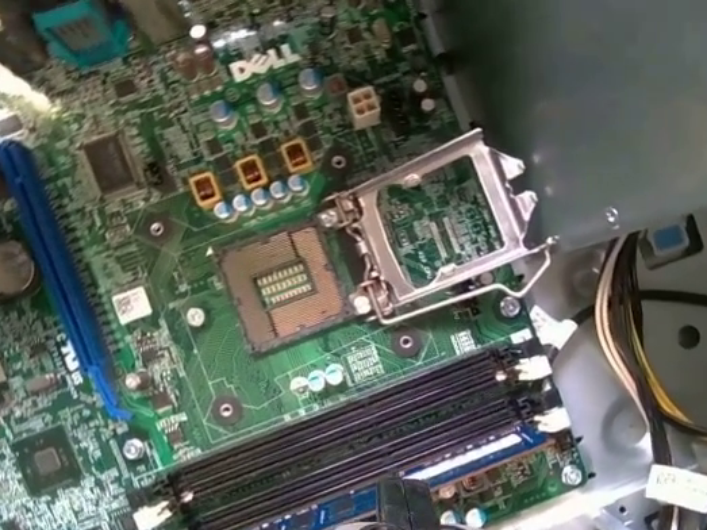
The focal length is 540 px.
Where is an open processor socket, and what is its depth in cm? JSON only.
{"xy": [285, 284], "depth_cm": 20.6}
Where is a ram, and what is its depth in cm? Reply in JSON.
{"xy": [480, 464], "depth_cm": 18.1}
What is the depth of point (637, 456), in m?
0.23
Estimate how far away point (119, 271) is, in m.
0.20
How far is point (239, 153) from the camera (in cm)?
20.6
